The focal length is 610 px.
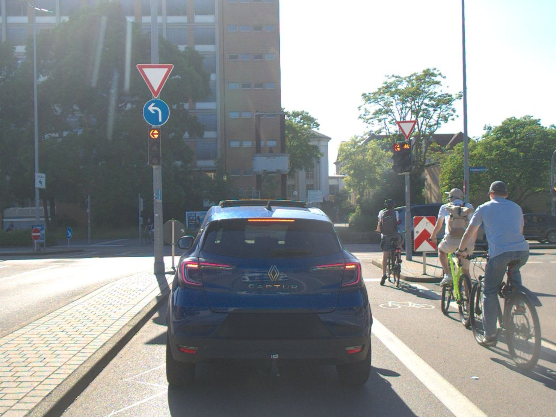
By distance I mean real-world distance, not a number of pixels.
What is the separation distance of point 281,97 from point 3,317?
72883mm

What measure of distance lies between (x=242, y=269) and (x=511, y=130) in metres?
47.2

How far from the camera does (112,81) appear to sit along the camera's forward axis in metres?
56.9

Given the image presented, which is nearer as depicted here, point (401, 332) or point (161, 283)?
point (401, 332)

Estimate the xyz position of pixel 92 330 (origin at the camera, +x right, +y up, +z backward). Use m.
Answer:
(-2.19, -1.37, -7.10)

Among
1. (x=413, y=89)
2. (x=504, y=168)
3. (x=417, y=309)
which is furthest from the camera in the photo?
(x=413, y=89)

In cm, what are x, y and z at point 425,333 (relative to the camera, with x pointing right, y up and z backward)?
(187, -151, -774)

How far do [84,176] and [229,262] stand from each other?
46969mm

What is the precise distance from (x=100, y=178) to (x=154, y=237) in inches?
375

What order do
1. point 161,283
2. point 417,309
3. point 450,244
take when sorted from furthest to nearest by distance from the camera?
1. point 161,283
2. point 417,309
3. point 450,244

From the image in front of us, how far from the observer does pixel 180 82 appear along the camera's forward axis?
55036 millimetres

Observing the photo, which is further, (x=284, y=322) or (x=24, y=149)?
(x=24, y=149)

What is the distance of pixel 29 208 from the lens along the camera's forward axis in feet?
215

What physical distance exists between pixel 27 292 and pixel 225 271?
8.40 m

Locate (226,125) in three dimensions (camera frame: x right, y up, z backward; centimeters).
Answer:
(-677, 1038, -7938)

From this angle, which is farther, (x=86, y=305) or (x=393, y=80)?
(x=393, y=80)

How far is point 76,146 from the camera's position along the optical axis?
49.6 meters

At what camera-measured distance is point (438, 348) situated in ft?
22.6

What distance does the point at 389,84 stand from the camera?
6700cm

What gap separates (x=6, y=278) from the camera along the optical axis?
15189 mm

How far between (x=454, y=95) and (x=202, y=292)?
71491mm

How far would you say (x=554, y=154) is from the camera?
4173cm

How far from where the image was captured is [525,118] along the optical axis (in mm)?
47499
